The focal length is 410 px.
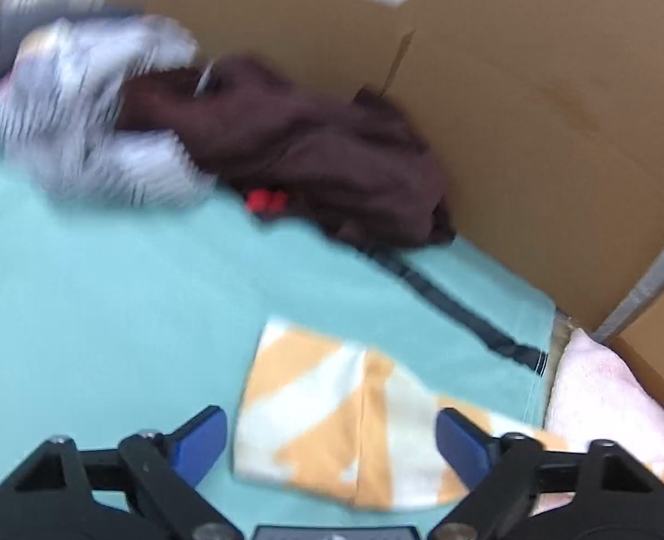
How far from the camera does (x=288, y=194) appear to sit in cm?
34.2

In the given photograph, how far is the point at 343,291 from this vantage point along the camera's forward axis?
285 mm

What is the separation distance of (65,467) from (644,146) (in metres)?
0.450

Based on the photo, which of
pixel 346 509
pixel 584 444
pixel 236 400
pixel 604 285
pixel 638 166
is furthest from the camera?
pixel 604 285

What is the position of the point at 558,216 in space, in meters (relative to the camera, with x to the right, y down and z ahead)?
(0.228, -0.060, 0.371)

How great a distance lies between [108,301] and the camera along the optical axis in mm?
198

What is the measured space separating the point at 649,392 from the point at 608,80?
1.077 feet

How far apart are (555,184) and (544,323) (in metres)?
0.138

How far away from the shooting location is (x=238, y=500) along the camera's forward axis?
0.147 m

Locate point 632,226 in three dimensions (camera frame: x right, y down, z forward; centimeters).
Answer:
(29.5, -5.2, 32.8)

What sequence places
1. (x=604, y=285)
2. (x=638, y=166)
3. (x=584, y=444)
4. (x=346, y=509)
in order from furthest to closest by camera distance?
(x=604, y=285)
(x=638, y=166)
(x=584, y=444)
(x=346, y=509)

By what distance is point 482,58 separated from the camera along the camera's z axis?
1.171 feet

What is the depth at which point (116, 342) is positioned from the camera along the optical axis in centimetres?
18.2

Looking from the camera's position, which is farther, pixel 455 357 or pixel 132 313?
pixel 455 357

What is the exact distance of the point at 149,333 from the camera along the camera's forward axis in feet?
0.639

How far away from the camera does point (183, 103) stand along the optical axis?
0.315 metres

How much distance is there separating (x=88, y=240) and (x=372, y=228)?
0.711 ft

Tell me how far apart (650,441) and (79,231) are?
1.674ft

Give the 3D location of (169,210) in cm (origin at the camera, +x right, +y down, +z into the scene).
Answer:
(-11.7, -4.5, 28.0)

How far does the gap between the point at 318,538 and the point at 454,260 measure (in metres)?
0.362

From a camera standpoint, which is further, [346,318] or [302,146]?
[302,146]

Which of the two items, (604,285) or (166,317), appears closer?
(166,317)

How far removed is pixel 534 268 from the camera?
405mm
